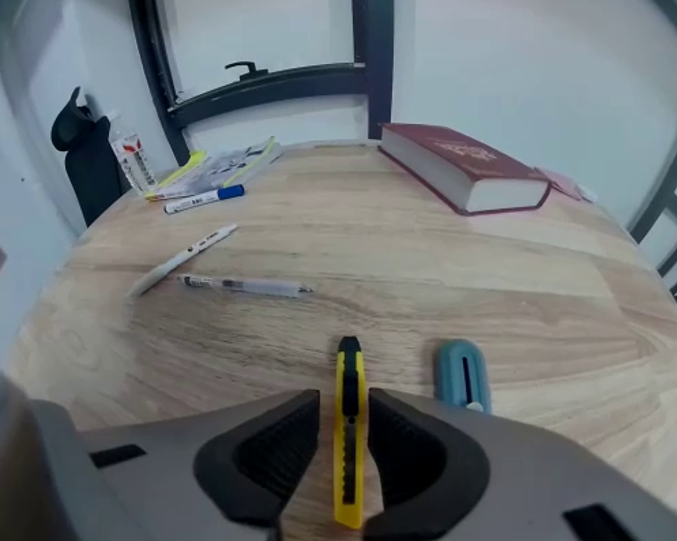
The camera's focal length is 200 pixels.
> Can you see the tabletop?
Yes.
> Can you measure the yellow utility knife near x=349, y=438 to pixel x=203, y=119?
Roughly 114.9 centimetres.
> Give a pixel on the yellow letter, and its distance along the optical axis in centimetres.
Yellow letter not found.
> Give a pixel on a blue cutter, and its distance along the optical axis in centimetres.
x=462, y=376, 9.4 centimetres
